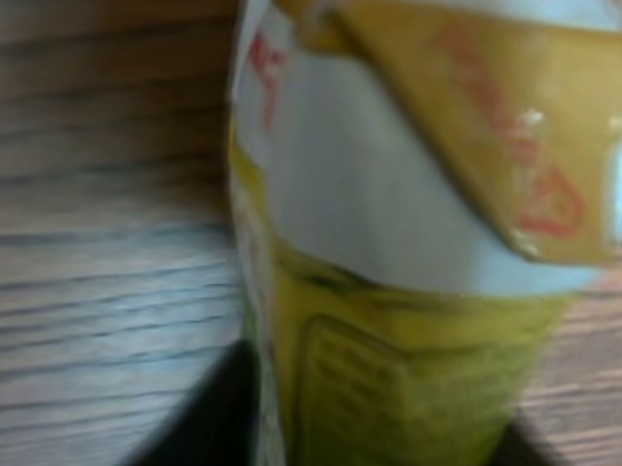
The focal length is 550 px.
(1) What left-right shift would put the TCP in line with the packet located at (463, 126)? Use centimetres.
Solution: I'd say 1.5 cm right.
